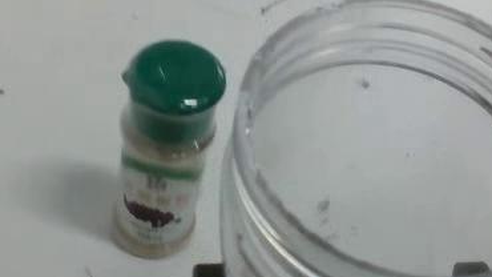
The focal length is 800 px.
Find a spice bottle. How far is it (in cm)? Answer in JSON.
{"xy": [176, 79], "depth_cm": 29.3}
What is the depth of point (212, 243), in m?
0.376
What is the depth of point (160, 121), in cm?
29.4
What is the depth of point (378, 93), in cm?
17.9
